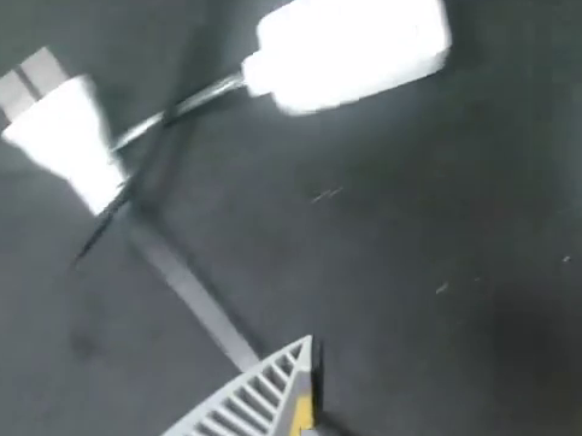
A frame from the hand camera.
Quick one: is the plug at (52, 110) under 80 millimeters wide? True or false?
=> true
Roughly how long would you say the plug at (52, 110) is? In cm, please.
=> about 5.7 centimeters
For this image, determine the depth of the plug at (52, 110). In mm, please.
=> about 193 millimeters
